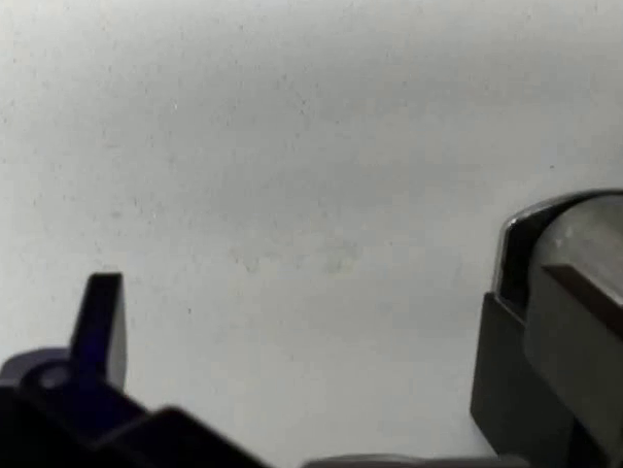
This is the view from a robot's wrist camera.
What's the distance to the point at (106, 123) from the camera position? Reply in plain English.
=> About 682 millimeters from the camera.
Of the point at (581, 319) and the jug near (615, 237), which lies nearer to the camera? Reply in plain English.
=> The point at (581, 319) is closer to the camera.
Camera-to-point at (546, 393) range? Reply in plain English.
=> About 756 millimeters from the camera.
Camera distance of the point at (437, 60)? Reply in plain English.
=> The camera is 726 millimeters from the point at (437, 60).
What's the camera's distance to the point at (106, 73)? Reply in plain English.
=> I'd estimate 664 millimeters.
